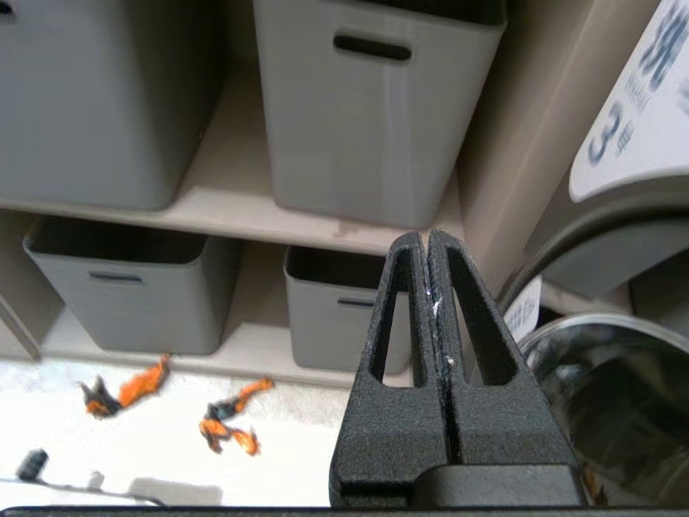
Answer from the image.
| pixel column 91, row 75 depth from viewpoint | 481 mm. |
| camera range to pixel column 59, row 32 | 448 mm. |
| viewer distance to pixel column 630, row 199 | 282 mm. |
